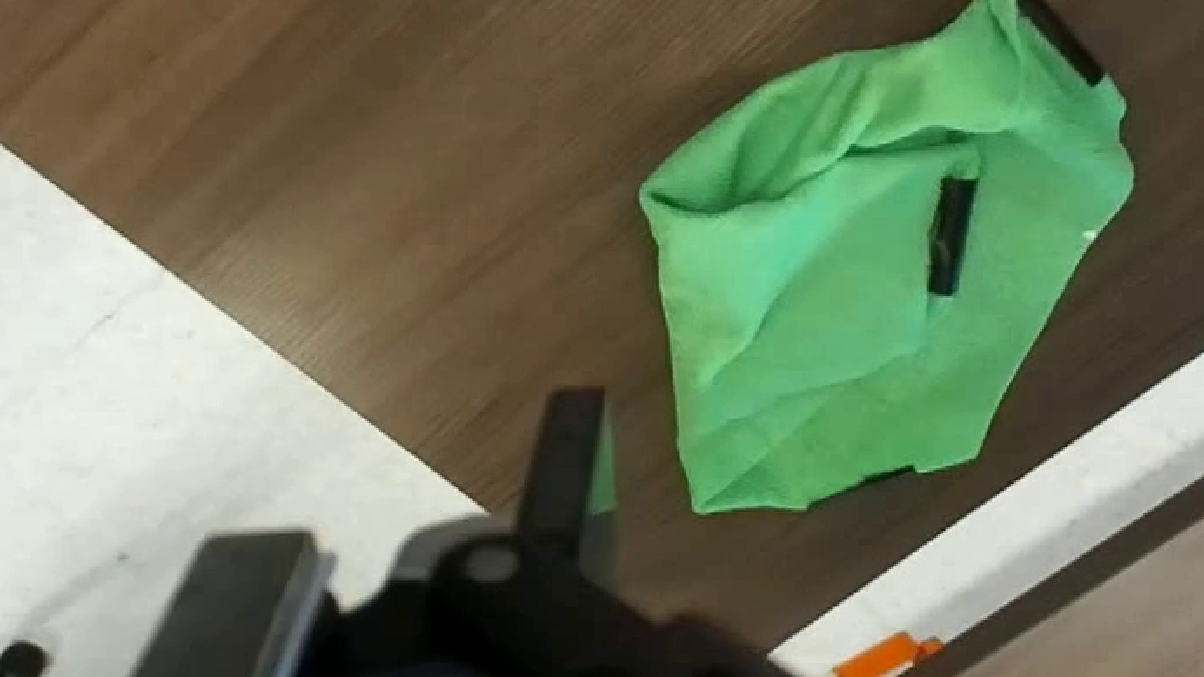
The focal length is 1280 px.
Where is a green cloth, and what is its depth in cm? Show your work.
Pixel: (842, 368)
Edges: (671, 363), (1124, 152)
Span in the image = √((1124 - 671)² + (363 - 152)²) = 500 px
True span ≈ 18.8 cm
Depth = focal length × true span / span in the image = 1280 × 18.8 / 500 = 48.1 cm
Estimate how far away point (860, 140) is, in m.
0.460
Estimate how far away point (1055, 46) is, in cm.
44.7
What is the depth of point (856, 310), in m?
0.503
